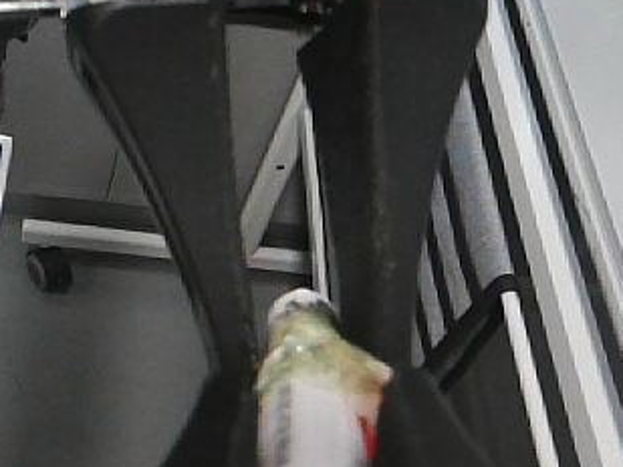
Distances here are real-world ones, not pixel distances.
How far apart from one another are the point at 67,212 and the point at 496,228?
795mm

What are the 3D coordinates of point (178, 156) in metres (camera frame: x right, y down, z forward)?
(-0.021, -0.012, 0.152)

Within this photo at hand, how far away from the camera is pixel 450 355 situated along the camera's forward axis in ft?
2.156

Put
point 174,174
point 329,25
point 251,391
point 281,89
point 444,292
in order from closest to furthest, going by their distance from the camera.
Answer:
point 251,391 < point 174,174 < point 329,25 < point 444,292 < point 281,89

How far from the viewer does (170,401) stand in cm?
125.9

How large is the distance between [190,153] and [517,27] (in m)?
0.514

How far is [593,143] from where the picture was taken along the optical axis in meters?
0.506

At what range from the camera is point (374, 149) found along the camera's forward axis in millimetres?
166

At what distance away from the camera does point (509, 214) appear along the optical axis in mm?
602

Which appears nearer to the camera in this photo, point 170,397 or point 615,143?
point 615,143

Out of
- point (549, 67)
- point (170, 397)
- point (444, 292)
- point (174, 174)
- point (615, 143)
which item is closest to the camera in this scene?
point (174, 174)

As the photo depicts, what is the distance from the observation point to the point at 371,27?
162 mm

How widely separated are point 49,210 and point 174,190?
1.160 m

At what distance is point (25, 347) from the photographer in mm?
1241

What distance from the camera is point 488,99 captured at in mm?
621

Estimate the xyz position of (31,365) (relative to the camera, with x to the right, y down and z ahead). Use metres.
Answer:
(-0.344, 0.161, 1.232)

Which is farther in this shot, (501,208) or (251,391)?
(501,208)

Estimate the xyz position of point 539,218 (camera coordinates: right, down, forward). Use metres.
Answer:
(0.126, -0.008, 0.545)

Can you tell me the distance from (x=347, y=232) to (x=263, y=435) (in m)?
0.072

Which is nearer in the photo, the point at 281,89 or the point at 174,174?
the point at 174,174

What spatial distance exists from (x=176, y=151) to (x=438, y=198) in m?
0.543

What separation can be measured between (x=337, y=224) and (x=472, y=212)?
0.463 metres

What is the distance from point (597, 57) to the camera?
1.672 feet
